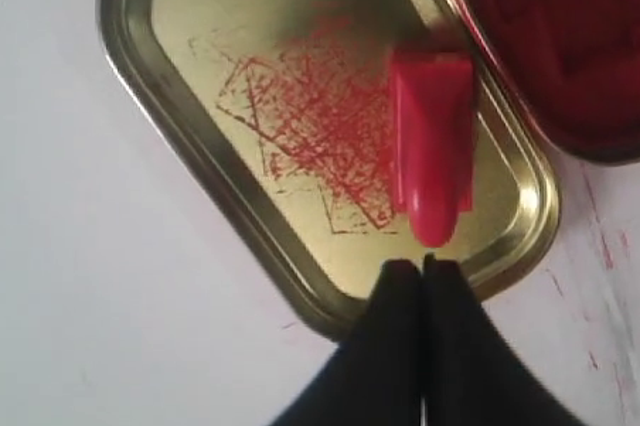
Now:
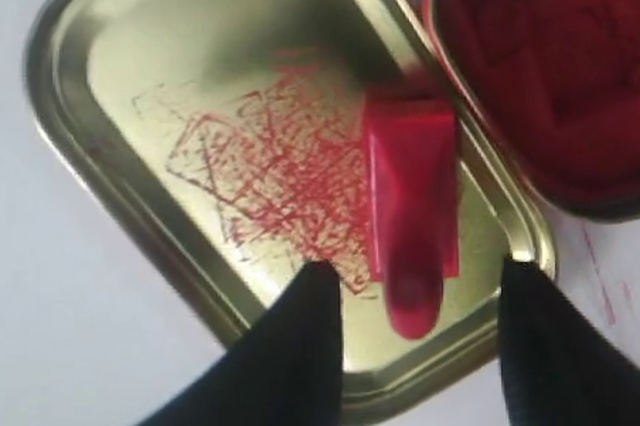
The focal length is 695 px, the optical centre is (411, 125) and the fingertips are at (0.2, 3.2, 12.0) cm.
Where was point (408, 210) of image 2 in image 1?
[429, 149]
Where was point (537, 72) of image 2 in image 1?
[547, 30]
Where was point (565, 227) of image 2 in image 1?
[569, 175]
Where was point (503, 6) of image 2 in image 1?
out of view
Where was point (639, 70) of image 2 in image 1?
[638, 31]
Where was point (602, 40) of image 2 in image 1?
[606, 2]
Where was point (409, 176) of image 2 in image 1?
[431, 117]
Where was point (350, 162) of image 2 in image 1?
[377, 107]
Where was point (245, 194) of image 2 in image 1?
[284, 132]
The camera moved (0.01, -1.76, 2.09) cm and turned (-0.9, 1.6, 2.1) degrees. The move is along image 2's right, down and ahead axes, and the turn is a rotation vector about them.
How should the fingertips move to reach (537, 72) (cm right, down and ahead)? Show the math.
Match in image 1: (547, 30)
Lens distortion: small
Corrected for the turn = (547, 30) rotated by (0.9, -1.6, -2.1) degrees = (523, 15)
Disparity in y = 15 - 72 = -57 px
Pixels from centre = 15 - 125 = -110 px
Depth = (focal length × move down - pixels from centre × move ahead) / disparity = (695 × (-1.76) - (-110) × 2.09) / (-57) = (-1223.2 - (-229.9)) / (-57) = -993.3 / (-57) = 17.4 cm
Right of the camera = (x - centre x) × depth / focal length = (537 - 411) × 17.4 / 695 = 3.2 cm
Down from the camera = (y - centre y) × depth / focal length = (72 - 125) × 17.4 / 695 = -1.3 cm
Offset = (right, down, depth) - fingertips = (3.2, -1.3, 17.4) - (0.2, 3.2, 12.0) = (3.0, -4.5, 5.4) cm
Would closing now pinch that exact spot? no
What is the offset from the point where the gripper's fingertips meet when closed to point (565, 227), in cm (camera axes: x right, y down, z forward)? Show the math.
Match in image 1: (569, 175)
Lens distortion: small
Corrected for the turn = (569, 175) rotated by (0.9, -1.6, -2.1) degrees = (550, 158)
Disparity in y = 158 - 227 = -69 px
Pixels from centre = 158 - 125 = 33 px
Depth = (focal length × move down - pixels from centre × move ahead) / disparity = (695 × (-1.76) - 33 × 2.09) / (-69) = (-1223.2 - 68.97) / (-69) = -1292.17 / (-69) = 18.7 cm
Right of the camera = (x - centre x) × depth / focal length = (565 - 411) × 18.7 / 695 = 4.1 cm
Down from the camera = (y - centre y) × depth / focal length = (227 - 125) × 18.7 / 695 = 2.7 cm
Offset = (right, down, depth) - fingertips = (4.1, 2.7, 18.7) - (0.2, 3.2, 12.0) = (3.9, -0.5, 6.7) cm
Would closing now pinch that exact spot? no
